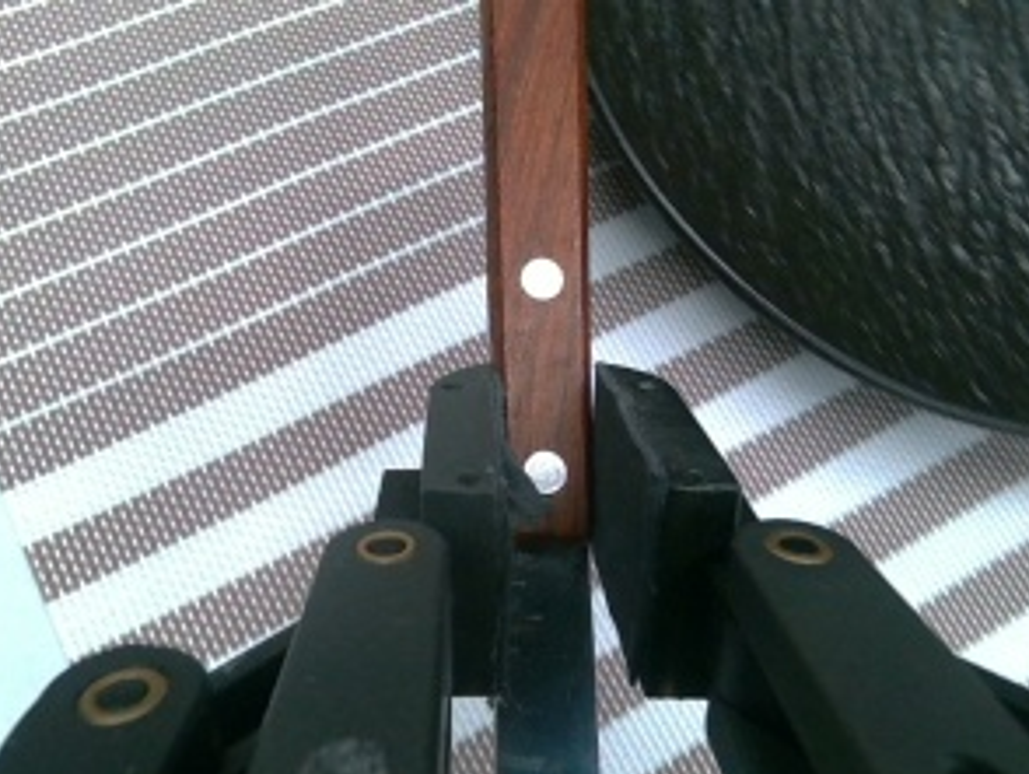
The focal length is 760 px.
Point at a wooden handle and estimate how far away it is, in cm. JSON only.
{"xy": [554, 173], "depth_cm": 10.2}
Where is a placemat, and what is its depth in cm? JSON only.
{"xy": [176, 173], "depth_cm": 16.0}
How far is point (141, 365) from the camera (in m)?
0.150
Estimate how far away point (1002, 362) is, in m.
0.148
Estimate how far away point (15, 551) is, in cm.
14.0
